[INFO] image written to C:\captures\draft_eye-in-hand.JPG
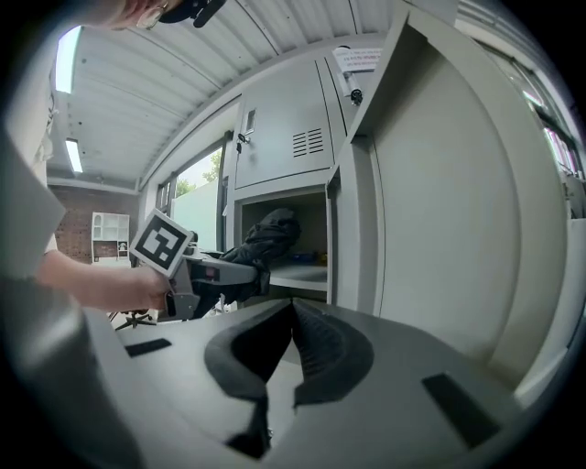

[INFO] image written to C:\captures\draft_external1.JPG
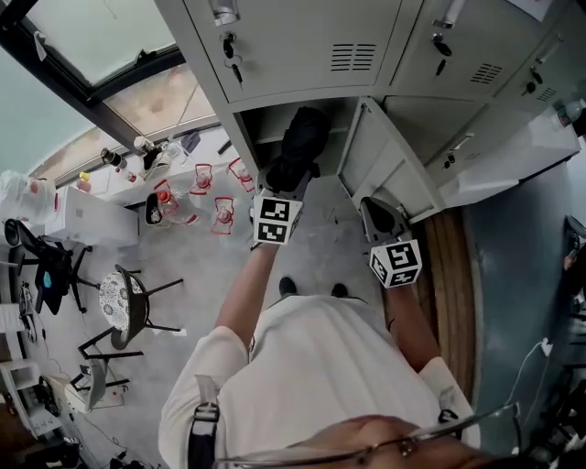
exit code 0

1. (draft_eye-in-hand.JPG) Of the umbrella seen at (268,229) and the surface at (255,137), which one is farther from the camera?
surface at (255,137)
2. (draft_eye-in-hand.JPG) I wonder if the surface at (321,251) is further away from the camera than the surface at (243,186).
yes
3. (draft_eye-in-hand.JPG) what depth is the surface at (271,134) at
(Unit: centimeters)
30.6
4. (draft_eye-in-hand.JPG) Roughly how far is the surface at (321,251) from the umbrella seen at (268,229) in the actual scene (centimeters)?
46.0
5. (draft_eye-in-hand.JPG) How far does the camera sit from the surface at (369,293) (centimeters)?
10.4
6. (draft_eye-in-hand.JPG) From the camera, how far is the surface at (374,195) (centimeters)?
10.5
